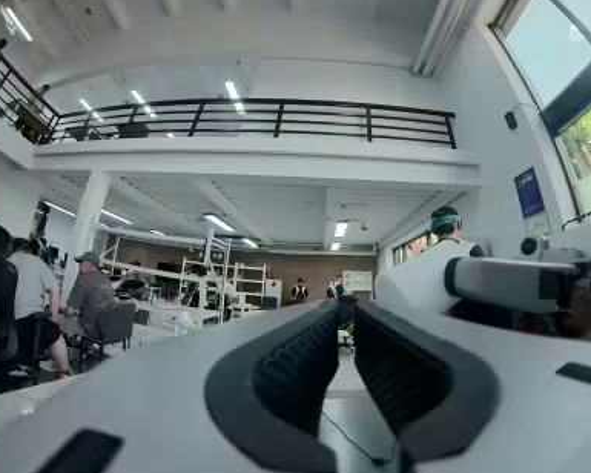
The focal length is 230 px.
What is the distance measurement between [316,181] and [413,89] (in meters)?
2.488

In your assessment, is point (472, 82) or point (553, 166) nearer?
point (553, 166)

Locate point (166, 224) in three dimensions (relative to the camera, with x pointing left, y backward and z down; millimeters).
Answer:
(4028, -7085, -239)

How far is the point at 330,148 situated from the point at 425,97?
2.176 metres

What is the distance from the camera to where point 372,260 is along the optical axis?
24.944ft

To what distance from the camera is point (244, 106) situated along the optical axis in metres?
3.272

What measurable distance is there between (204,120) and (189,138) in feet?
2.058

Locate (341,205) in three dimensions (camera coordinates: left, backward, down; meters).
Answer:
(-0.833, -4.151, -0.566)

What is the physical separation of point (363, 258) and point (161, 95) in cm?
839.4

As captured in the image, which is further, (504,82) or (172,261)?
(172,261)

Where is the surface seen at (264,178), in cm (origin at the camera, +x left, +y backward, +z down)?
(38.6, -278.6, -68.9)

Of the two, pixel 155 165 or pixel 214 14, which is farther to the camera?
pixel 214 14

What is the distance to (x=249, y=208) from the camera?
4933 mm

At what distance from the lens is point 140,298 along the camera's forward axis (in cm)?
312.6

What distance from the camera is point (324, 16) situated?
3.216 meters

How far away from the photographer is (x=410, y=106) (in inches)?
117.63

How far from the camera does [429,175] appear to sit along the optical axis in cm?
247.4

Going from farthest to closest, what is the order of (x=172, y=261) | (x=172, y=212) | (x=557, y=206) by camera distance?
1. (x=172, y=261)
2. (x=172, y=212)
3. (x=557, y=206)

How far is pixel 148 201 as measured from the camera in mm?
4875

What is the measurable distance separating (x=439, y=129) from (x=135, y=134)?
16.771 feet

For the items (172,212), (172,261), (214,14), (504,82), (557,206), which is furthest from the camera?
(172,261)

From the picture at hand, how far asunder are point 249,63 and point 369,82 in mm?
3523

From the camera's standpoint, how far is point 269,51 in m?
3.422
